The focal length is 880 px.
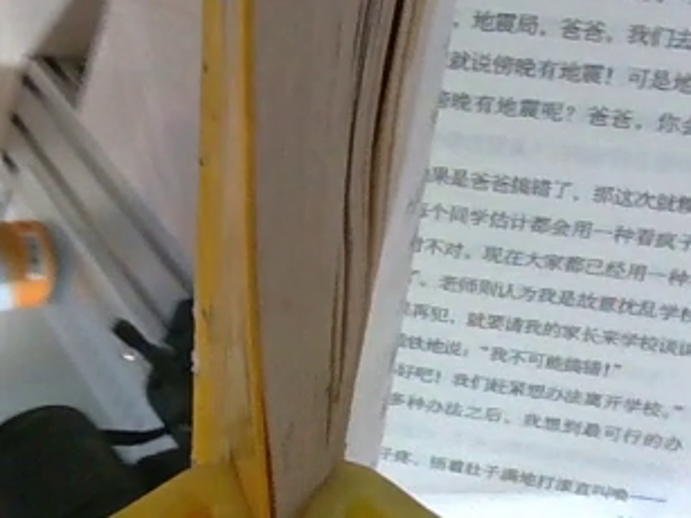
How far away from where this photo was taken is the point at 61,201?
0.521 m

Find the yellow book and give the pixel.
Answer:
(237, 115)

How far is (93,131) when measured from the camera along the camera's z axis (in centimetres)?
49.0

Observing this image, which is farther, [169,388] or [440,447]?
[169,388]

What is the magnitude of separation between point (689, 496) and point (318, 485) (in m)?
0.212

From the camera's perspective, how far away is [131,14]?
45.2cm

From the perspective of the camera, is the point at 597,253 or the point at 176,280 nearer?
the point at 597,253

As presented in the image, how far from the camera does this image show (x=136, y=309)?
47.6cm

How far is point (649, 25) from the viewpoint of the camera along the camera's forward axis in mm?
244

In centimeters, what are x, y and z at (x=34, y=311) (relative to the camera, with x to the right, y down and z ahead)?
(-20.1, 3.4, 55.9)

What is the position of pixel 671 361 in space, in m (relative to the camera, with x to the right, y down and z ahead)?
(0.093, 0.029, 0.265)

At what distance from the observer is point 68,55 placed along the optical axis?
545mm

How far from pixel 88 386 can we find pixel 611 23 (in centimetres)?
38.2

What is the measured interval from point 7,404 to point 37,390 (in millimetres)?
50

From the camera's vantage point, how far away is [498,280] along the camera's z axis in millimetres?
273

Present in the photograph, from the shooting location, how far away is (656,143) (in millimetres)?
254

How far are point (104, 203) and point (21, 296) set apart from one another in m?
0.083
